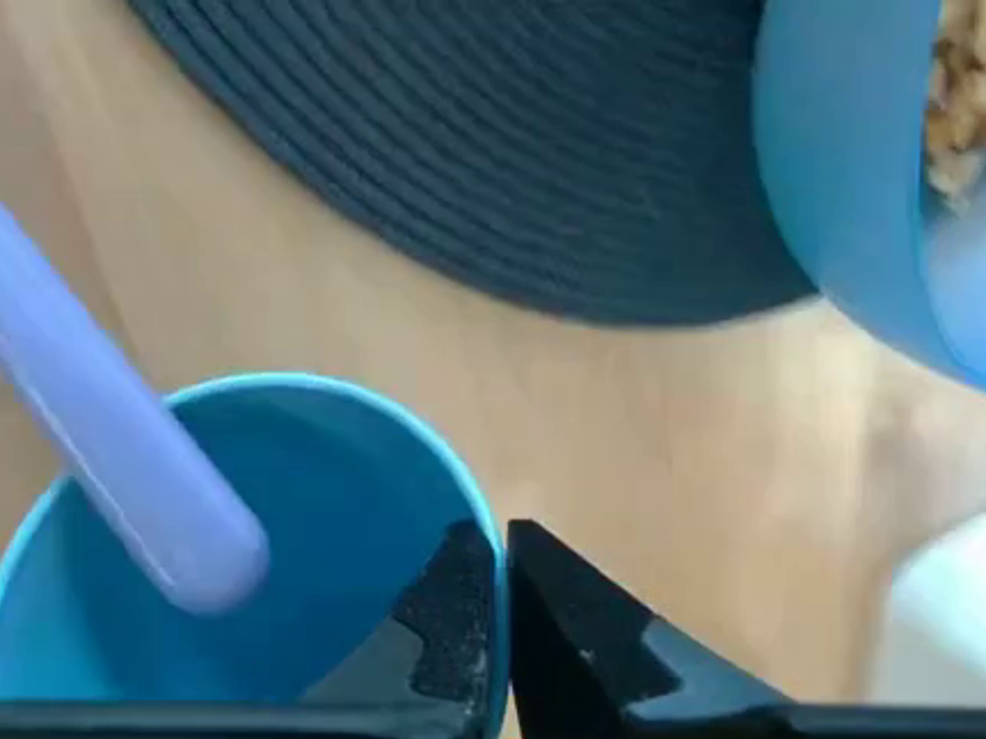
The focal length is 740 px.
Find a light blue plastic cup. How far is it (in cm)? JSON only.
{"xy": [358, 488], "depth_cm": 13.1}
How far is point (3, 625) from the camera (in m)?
0.101
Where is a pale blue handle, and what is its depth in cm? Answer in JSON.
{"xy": [191, 529], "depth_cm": 9.8}
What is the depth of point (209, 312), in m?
0.157
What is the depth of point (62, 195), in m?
0.138
